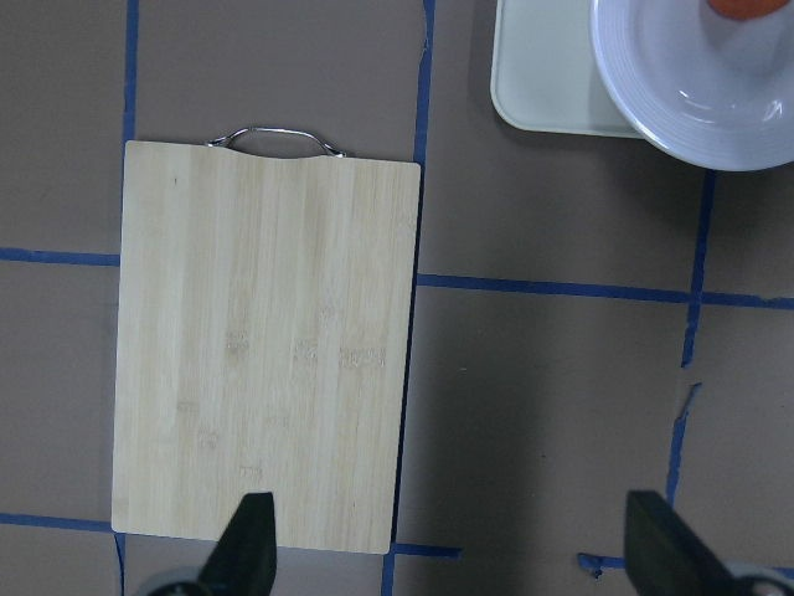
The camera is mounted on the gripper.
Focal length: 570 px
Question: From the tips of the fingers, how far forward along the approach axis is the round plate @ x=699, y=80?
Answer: About 0.326m

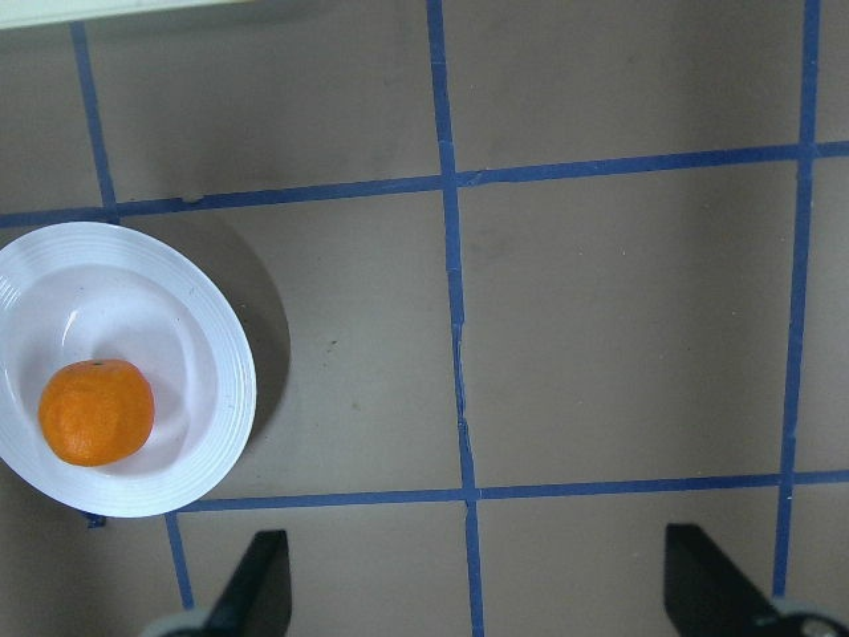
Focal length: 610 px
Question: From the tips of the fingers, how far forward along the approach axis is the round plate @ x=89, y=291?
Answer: About 0.292m

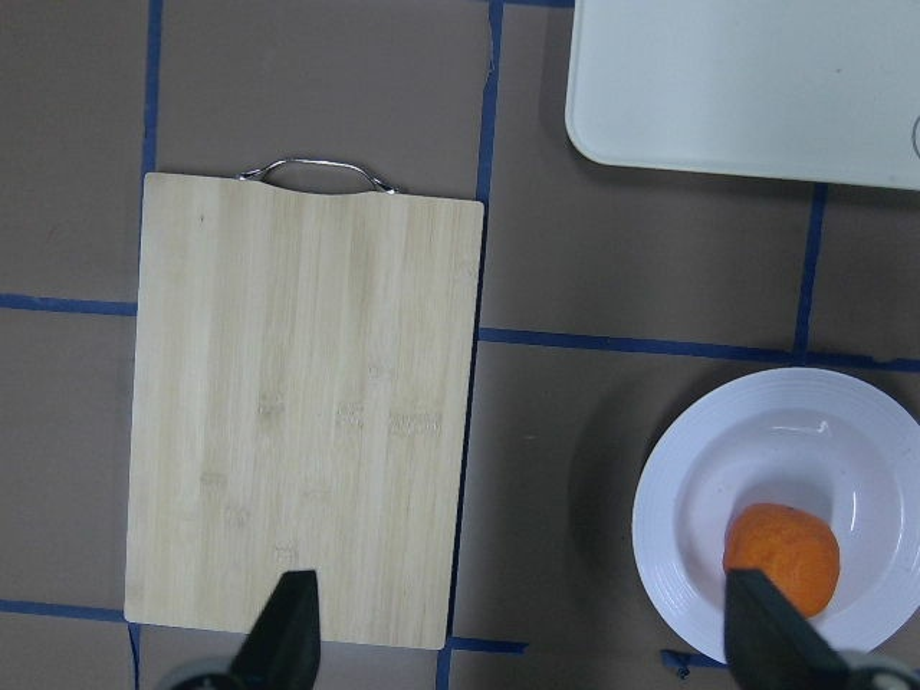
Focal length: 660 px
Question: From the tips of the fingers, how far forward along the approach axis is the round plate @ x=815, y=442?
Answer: About 0.321m

